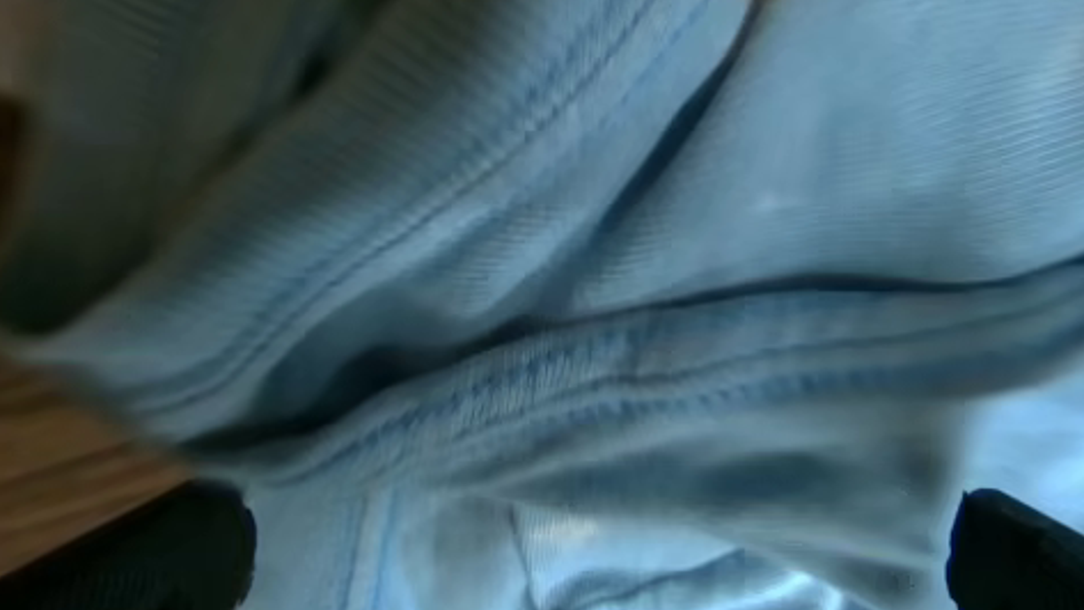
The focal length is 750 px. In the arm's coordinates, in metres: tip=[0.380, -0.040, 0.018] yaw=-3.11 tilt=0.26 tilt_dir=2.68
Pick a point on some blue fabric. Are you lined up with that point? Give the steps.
Blue fabric: at (615, 262)
Where the gripper would land: (562, 399)
Offset right in the picture ≈ 0.009 m
Offset up in the picture ≈ 0.022 m
Picture right, in the arm's axes = (cos(yaw), sin(yaw)) = (cos(-3.11), sin(-3.11)) = (-1.000, -0.032)
Picture up, in the arm's axes = (-sin(yaw), cos(yaw)) = (0.032, -1.000)
Move = offset right * picture right + offset up * picture up = 0.009 * (-1.000, -0.032) + 0.022 * (0.032, -1.000) = (-0.008, -0.022) m
Target = tip + move = (0.380, -0.040) + (-0.008, -0.022) = (0.372, -0.062) m
Distance to move = sqrt((-0.008)^2 + (-0.022)^2) = 0.023 m
Lined up (within 0.02 m)? 0.023 >= 0.02, so no
